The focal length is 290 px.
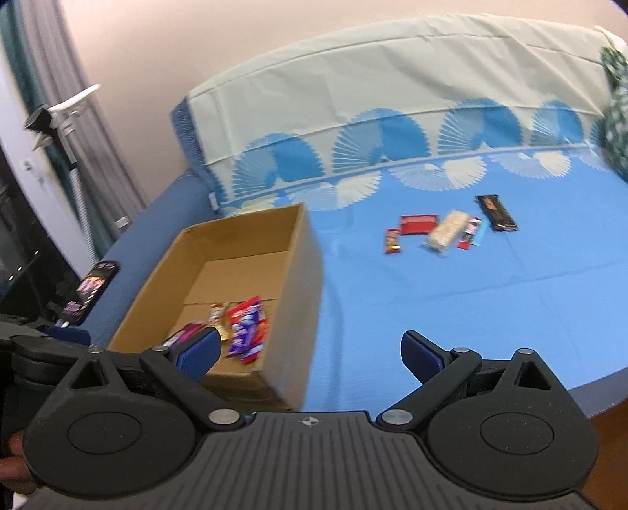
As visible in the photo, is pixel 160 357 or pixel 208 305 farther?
pixel 208 305

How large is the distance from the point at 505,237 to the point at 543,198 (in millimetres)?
202

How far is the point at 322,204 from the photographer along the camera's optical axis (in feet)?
2.55

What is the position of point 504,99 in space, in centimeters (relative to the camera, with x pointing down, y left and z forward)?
(-45.7, -54.0, 59.8)

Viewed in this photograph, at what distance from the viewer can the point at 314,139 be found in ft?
2.51

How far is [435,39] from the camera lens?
56.9 cm

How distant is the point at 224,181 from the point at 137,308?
1.685 feet

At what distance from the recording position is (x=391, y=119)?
27.88 inches

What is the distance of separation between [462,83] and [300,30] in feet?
1.67

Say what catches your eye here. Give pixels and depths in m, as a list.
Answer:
- blue bed sheet [450, 305]: 0.421 m

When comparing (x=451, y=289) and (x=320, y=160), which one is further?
(x=320, y=160)

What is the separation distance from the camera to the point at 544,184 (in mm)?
555

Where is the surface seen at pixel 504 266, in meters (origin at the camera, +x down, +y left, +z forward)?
(0.007, -0.339, 0.438)

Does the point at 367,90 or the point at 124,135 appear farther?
the point at 124,135

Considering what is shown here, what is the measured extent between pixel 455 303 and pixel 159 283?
20.86 inches

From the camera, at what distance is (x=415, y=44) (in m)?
0.59

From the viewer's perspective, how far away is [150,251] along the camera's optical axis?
1.886ft

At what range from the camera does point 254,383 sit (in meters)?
0.30
